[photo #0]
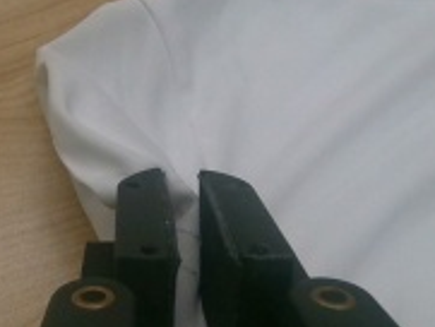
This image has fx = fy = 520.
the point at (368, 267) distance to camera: 0.146 m
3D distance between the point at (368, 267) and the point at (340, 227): 0.013 m
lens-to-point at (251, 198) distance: 0.097 m
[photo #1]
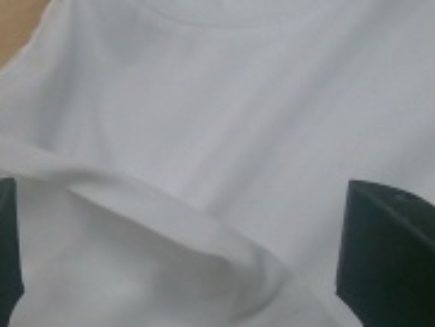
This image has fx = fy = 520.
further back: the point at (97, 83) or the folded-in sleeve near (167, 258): the point at (97, 83)
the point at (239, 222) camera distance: 0.142 m
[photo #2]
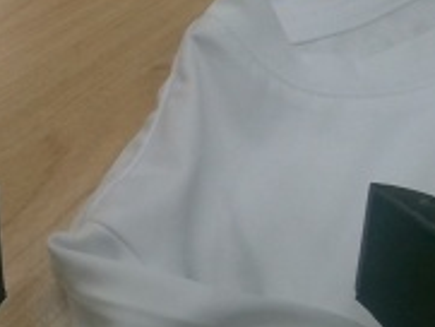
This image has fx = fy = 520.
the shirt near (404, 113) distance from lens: 0.156 m
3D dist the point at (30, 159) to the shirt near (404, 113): 0.104 m
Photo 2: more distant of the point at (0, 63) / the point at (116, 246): the point at (0, 63)
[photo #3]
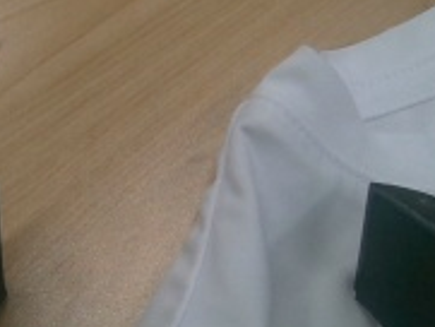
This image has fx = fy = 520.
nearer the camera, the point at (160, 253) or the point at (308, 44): the point at (160, 253)
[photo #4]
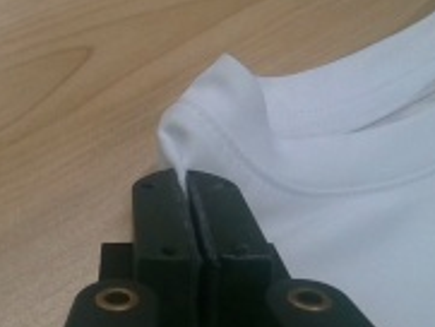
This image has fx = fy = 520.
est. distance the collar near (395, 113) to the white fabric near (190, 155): 0.072 m
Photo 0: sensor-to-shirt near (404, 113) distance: 0.179 m
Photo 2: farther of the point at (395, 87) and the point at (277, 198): the point at (395, 87)
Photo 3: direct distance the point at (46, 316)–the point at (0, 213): 0.025 m
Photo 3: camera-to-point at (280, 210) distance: 0.106 m
